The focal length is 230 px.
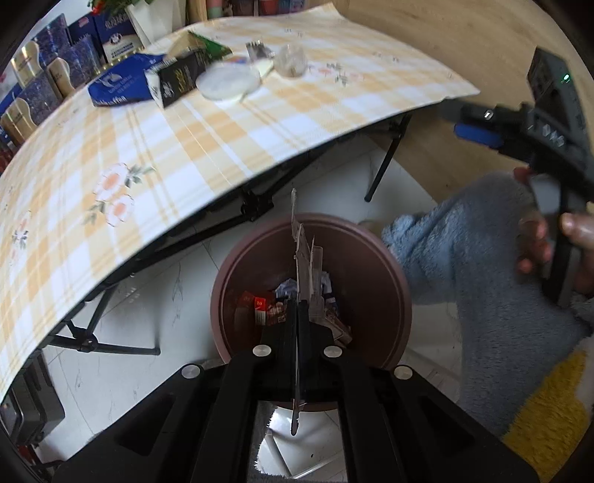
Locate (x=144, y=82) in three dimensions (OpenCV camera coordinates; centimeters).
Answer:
(-16.6, -18.2, 16.0)

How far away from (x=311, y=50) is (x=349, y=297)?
1.476ft

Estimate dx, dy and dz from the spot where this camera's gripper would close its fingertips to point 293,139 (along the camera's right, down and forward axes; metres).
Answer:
(-0.001, -0.118, 0.033)

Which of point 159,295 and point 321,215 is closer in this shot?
point 321,215

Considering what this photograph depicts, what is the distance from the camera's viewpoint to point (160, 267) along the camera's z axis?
606mm

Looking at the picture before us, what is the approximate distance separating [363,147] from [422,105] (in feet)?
2.246

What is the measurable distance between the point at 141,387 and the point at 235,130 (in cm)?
70.9

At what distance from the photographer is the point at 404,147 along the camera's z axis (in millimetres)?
758

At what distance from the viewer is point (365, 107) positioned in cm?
19.3

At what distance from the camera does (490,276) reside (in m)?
0.175

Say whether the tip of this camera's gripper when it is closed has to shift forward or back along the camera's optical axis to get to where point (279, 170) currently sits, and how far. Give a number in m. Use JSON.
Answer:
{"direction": "forward", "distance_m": 0.028}

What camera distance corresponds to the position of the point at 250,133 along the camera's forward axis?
0.533 ft

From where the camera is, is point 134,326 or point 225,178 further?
point 134,326

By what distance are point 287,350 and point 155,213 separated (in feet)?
0.392

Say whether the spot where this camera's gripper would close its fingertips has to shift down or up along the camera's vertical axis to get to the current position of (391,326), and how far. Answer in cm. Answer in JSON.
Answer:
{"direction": "down", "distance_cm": 7.9}

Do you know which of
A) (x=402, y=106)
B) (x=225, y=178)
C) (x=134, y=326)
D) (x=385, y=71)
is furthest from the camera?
(x=134, y=326)

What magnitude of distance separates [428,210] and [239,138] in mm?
815

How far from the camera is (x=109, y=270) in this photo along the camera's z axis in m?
0.112

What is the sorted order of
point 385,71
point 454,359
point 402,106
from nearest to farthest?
point 402,106 → point 385,71 → point 454,359

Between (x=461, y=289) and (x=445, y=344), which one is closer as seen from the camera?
(x=461, y=289)

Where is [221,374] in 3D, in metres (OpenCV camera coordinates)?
(-0.027, 0.046, 0.071)

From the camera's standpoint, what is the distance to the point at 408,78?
0.824 feet

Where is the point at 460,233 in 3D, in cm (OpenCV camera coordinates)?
(21.5, -1.7, 24.1)

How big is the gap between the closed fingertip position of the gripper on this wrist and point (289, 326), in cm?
3.5

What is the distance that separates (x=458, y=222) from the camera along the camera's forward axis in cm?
24.8

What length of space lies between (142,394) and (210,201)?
68.1 cm

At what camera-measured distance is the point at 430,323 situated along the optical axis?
24.71 inches
